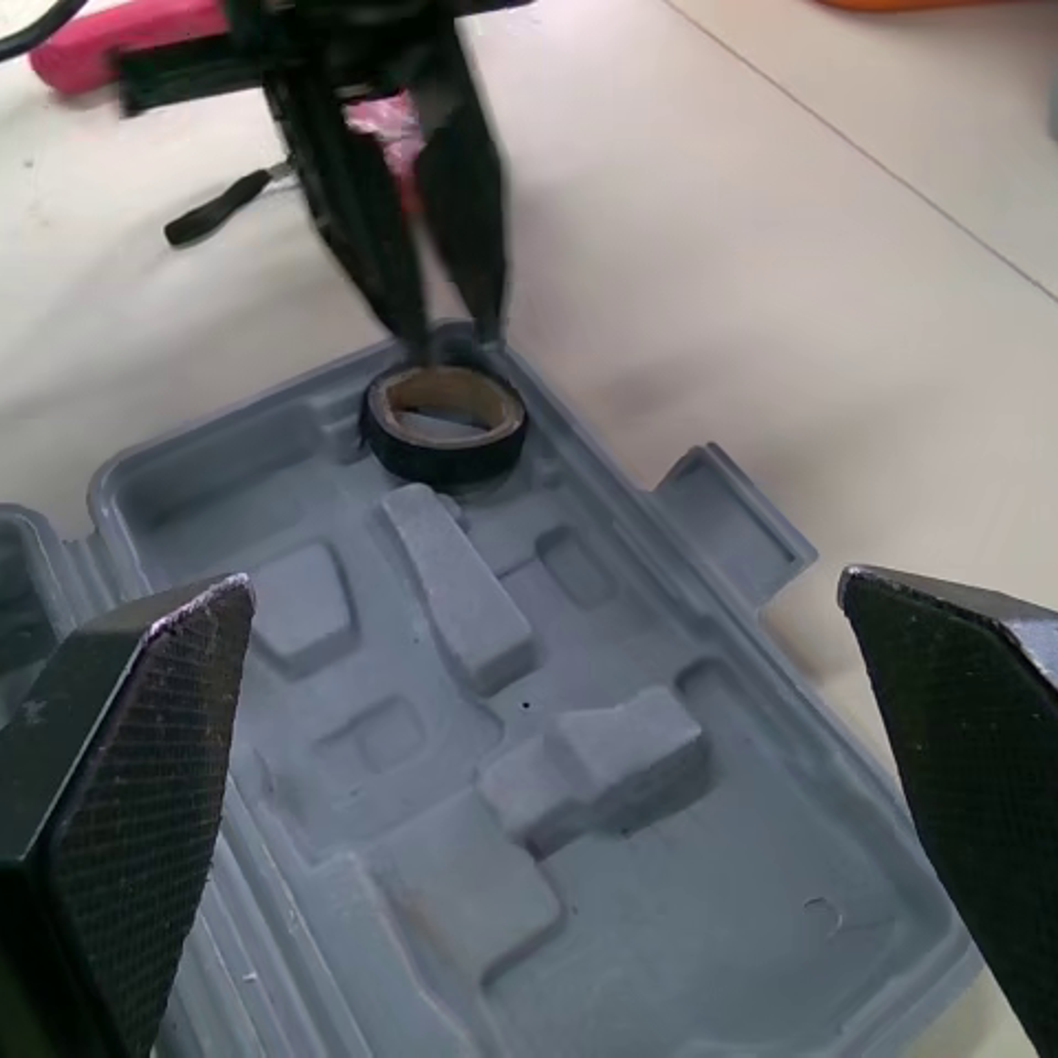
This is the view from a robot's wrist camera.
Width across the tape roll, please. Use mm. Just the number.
45

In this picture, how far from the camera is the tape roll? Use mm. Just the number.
224

